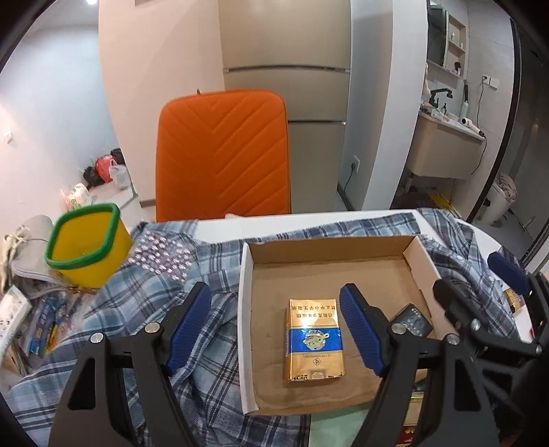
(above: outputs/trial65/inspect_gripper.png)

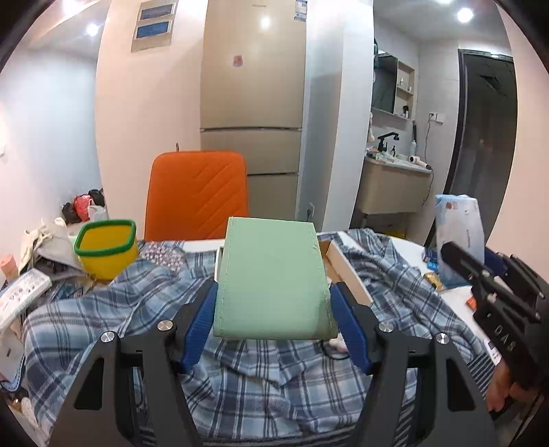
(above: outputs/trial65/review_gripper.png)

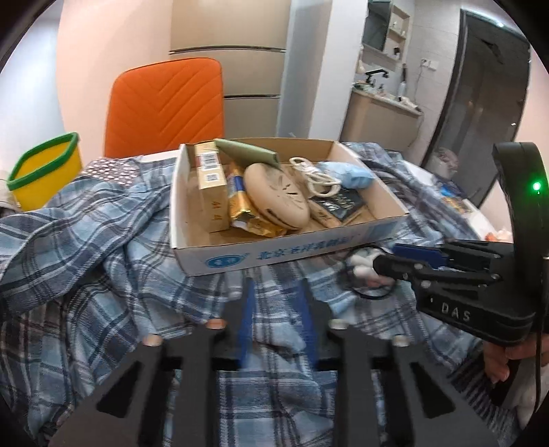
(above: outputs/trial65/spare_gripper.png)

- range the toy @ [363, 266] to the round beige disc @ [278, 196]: 3.9 inches
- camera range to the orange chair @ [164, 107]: 16.9 inches
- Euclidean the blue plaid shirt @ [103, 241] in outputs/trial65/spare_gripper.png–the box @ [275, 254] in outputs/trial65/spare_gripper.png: 6.1 inches
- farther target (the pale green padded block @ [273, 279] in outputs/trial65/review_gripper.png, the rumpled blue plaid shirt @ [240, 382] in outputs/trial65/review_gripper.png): the rumpled blue plaid shirt
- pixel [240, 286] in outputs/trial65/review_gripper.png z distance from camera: 4.6 inches
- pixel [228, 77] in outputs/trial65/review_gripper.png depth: 30.7 inches
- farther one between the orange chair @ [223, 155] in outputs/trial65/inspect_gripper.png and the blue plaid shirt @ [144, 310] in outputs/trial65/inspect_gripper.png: the orange chair
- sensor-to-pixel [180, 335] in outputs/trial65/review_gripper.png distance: 2.7 inches
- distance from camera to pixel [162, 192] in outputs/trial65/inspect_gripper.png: 21.0 inches
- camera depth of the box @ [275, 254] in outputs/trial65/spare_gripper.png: 6.9 inches
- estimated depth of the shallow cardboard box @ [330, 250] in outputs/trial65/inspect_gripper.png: 10.1 inches
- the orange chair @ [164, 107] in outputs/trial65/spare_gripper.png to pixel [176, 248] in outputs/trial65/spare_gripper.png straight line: 19.3 inches
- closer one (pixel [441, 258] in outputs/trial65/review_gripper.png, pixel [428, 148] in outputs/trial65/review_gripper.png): pixel [441, 258] in outputs/trial65/review_gripper.png
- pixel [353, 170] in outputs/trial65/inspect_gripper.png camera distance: 52.1 inches
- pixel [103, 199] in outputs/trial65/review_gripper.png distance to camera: 81.1 inches
